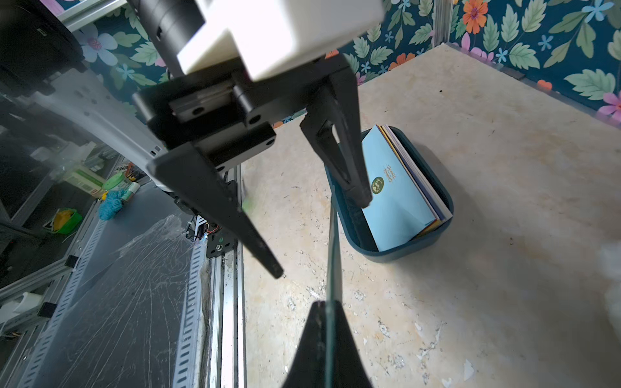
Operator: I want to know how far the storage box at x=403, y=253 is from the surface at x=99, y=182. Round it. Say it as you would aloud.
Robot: One hundred eleven centimetres
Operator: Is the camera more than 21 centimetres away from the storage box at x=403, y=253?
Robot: Yep
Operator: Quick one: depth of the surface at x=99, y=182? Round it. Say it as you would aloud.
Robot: Eighty-four centimetres
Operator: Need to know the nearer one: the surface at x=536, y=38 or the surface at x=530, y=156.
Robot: The surface at x=530, y=156
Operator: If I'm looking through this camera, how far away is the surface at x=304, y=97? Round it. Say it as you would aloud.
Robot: Thirteen centimetres
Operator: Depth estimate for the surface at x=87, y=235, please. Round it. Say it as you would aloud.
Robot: Seventy centimetres
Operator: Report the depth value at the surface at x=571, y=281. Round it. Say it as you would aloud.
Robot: Twenty-eight centimetres
